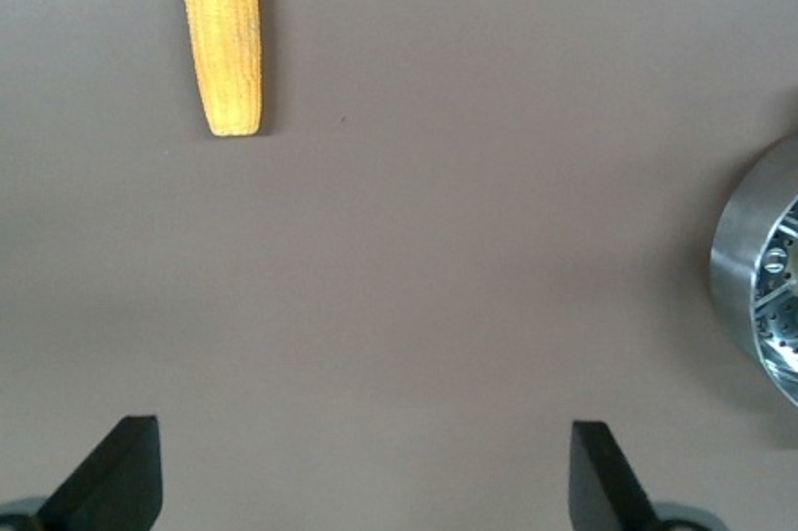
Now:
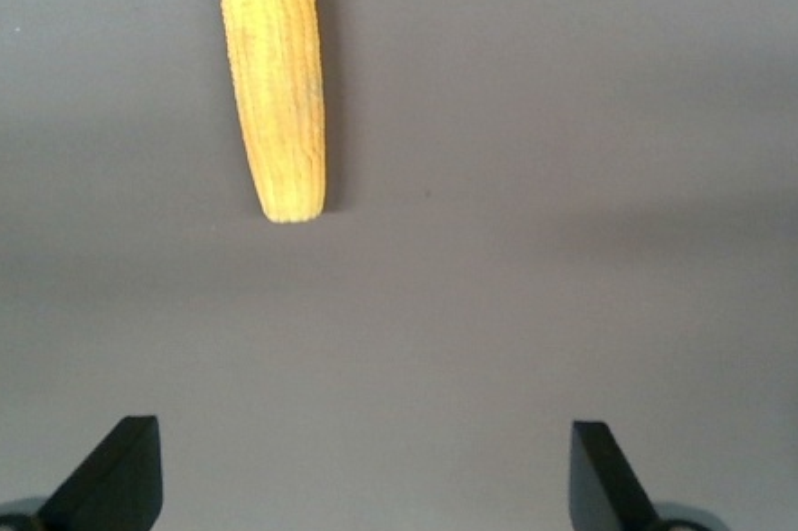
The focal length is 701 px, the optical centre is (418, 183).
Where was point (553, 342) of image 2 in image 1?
[445, 242]
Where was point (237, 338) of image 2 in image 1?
[184, 248]
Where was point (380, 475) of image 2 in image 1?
[305, 368]
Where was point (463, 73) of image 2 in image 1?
[370, 20]
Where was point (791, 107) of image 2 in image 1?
[616, 48]
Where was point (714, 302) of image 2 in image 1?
[568, 205]
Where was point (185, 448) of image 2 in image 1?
[134, 353]
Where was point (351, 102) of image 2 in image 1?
[281, 43]
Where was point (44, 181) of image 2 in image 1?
[19, 112]
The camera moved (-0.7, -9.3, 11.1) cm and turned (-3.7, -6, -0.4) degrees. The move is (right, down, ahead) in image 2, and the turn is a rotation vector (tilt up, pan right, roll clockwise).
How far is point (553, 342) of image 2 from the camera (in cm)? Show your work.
Same point in image 1: (445, 242)
Lens distortion: small
Corrected for the turn = (445, 242) rotated by (3.7, 6, 0.4) degrees = (519, 197)
Shift in y = 197 - 342 = -145 px
Pixels from centre = 197 - 183 = 14 px
Depth = (focal length * move down - pixels from centre * move ahead) / shift = (701 * (-9.3) - 14 * 11.1) / (-145) = (-6519.3 - 155.4) / (-145) = -6674.7 / (-145) = 46.0 cm
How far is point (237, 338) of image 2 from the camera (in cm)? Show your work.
Same point in image 1: (184, 248)
Lens distortion: small
Corrected for the turn = (184, 248) rotated by (3.7, 6, 0.4) degrees = (264, 200)
Shift in y = 200 - 338 = -138 px
Pixels from centre = 200 - 183 = 17 px
Depth = (focal length * move down - pixels from centre * move ahead) / shift = (701 * (-9.3) - 17 * 11.1) / (-138) = (-6519.3 - 188.7) / (-138) = -6708 / (-138) = 48.6 cm
